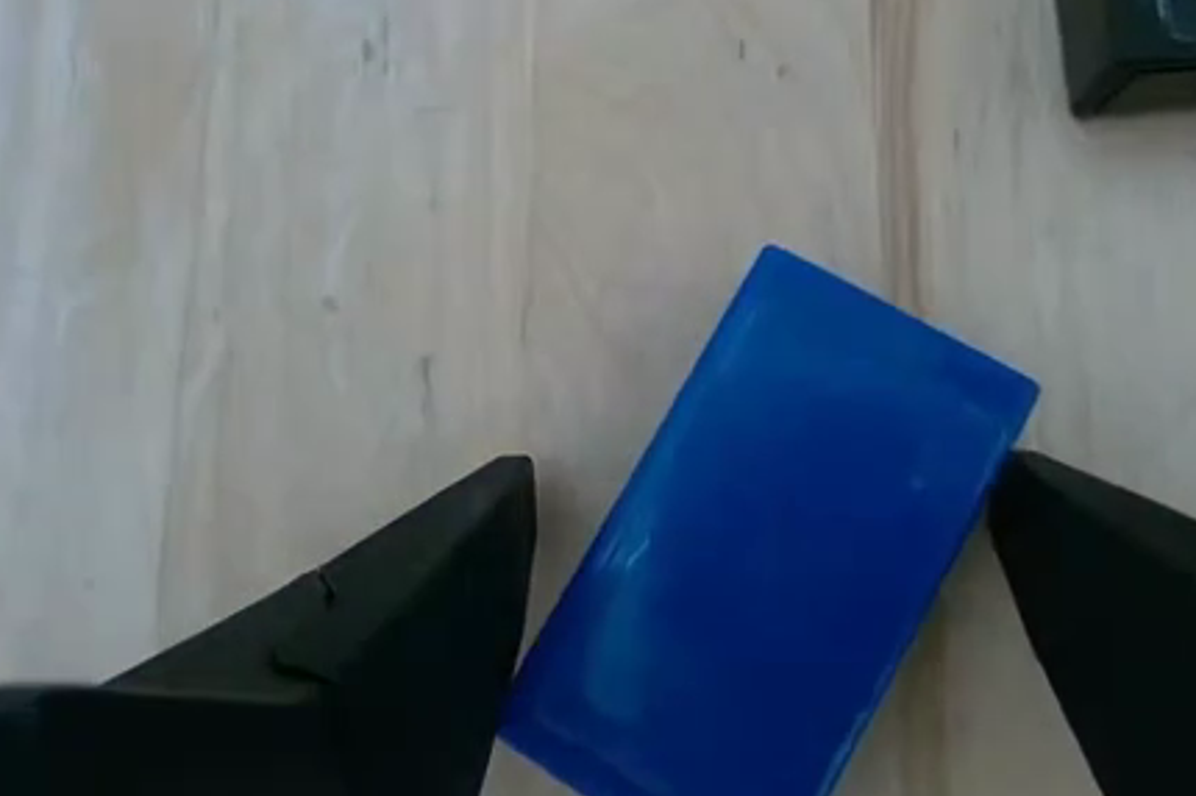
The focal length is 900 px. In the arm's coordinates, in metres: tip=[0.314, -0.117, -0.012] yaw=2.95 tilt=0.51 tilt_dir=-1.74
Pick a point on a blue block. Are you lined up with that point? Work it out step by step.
Blue block: pixel (724, 638)
Spot straight below the gripper: (763, 484)
Error right in the picture: about -0.005 m
Error up in the picture: about -0.015 m
Picture right, in the arm's axes = (cos(yaw), sin(yaw)) = (cos(2.95), sin(2.95)) = (-0.982, 0.190)
Picture up, in the arm's axes = (-sin(yaw), cos(yaw)) = (-0.190, -0.982)
Move = error right * picture right + error up * picture up = -0.005 * (-0.982, 0.190) + (-0.015) * (-0.190, -0.982) = (0.008, 0.014) m
New position = tip + move = (0.314, -0.117) + (0.008, 0.014) = (0.322, -0.103) m
Distance to move = sqrt(0.008^2 + 0.014^2) = 0.016 m
Lined up (within 0.02 m)? 0.016 < 0.02, so yes
